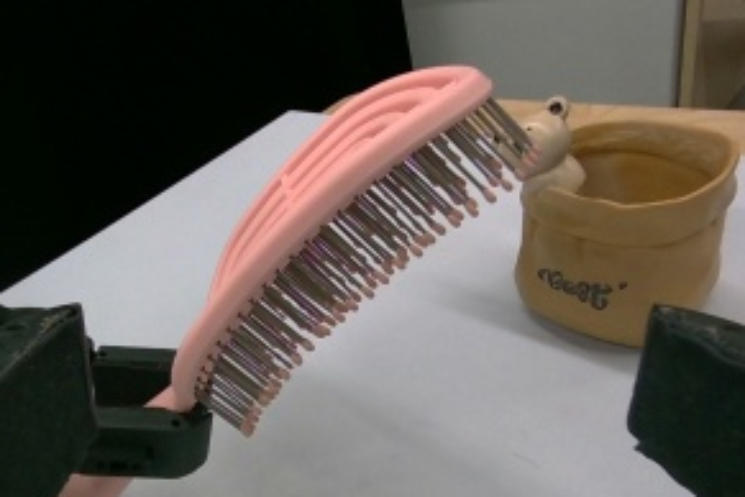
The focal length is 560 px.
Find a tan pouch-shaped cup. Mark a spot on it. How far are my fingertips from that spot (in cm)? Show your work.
Where the fingertips would meet: pixel (352, 318), depth ≈ 11.2 cm
Tan pouch-shaped cup: pixel (620, 236), depth ≈ 21.1 cm
Ahead = object depth - fingertip depth = 21.1 - 11.2 = 9.9 cm
Right of the fingertips ≈ 11.0 cm
Down from the fingertips ≈ -2.5 cm
Straight-line distance = √(ahead² + right² + down²) = √(9.9² + 11.0² + (-2.5)²) = 15.0 cm
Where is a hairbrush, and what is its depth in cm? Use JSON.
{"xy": [390, 172], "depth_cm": 12.5}
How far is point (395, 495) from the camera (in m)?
0.226
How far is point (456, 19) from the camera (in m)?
1.533
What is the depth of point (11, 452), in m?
0.070
